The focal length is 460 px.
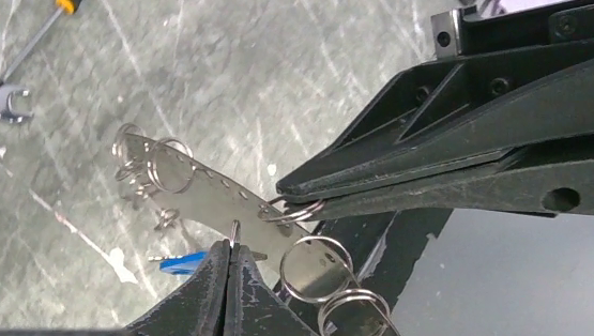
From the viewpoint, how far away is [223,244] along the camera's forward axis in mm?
139

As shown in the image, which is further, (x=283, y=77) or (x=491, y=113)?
(x=283, y=77)

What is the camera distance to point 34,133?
1.211 ft

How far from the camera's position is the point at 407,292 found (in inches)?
19.78

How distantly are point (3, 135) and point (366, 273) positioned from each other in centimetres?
36.2

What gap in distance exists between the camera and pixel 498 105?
135 mm

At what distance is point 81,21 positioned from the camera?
1.376 feet

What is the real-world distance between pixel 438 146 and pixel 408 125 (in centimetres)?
1.9

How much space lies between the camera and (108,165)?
39.1 centimetres

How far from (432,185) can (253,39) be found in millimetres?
406

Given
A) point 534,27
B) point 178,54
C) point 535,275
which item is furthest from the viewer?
point 535,275

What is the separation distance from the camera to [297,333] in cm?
7.8

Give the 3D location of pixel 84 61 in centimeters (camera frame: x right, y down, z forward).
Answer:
(-19.4, -9.7, 40.9)

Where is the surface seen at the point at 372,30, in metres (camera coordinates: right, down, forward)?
(0.093, -0.172, 0.605)

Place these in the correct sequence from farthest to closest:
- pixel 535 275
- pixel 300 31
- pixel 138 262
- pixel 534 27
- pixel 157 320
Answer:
pixel 535 275 → pixel 300 31 → pixel 138 262 → pixel 534 27 → pixel 157 320

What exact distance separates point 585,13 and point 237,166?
1.122ft

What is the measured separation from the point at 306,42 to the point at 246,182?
0.19m

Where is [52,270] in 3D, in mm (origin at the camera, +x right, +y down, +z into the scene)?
(-194, 81, 345)

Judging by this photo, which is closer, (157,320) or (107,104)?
(157,320)

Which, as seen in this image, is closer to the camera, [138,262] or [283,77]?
[138,262]

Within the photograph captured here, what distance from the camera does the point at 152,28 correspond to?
0.45 metres

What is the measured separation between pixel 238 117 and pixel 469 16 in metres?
0.31

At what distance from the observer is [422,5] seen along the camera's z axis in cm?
66.9
